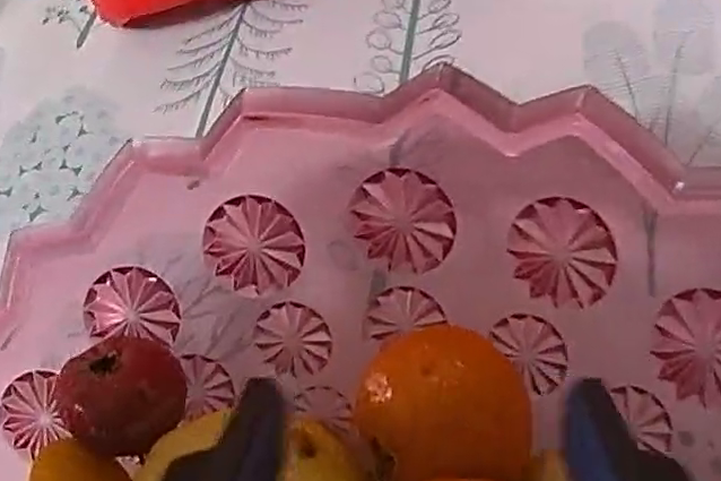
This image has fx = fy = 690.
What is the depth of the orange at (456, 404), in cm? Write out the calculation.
Physical span ≈ 4.1 cm
Edge pixels: (352, 409), (531, 402)
Span in the image = √((531 − 352)² + (409 − 402)²) = 179 px
Depth = focal length × physical span ÷ span in the image = 690 × 4.1 ÷ 179 = 15.8 cm
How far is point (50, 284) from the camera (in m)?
0.18
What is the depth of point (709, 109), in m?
0.23
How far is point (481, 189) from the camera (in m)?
0.17
